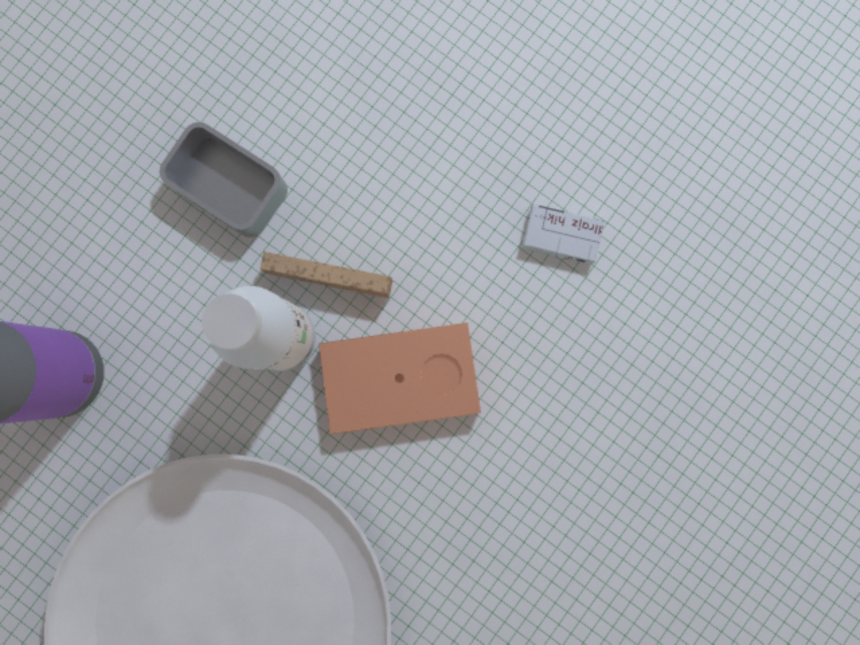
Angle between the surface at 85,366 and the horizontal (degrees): 90 deg
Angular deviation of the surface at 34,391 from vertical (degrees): 0 deg
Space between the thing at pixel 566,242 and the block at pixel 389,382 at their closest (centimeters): 6.9 cm
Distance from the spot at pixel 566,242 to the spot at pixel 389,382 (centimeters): 16.2 cm
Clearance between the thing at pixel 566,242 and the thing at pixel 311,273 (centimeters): 9.8 cm
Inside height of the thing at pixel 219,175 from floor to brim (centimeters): 2.6 cm
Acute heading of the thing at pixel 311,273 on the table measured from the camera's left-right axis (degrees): 11 deg
